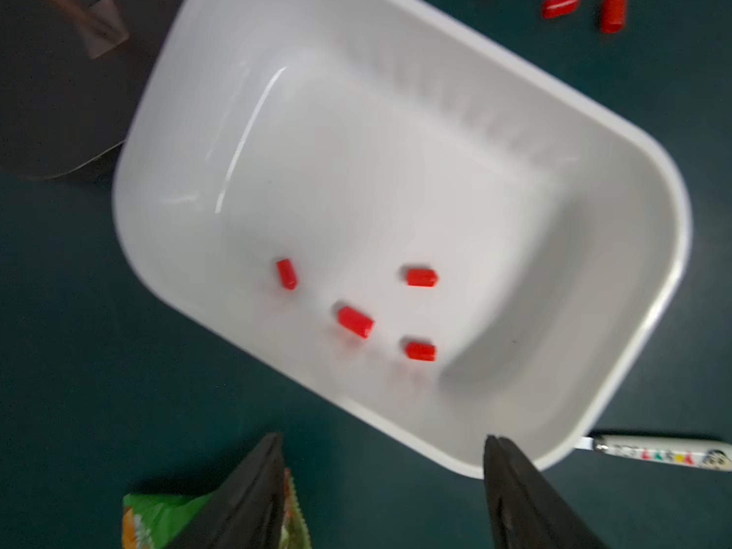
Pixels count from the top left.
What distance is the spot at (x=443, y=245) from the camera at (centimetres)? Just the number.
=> 20.2
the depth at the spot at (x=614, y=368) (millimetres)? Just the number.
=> 152
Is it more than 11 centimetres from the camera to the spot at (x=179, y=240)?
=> yes
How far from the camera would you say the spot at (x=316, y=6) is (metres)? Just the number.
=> 0.171
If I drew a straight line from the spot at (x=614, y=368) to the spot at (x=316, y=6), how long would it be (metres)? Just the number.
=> 0.227
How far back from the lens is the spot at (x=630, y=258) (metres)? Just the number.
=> 0.169
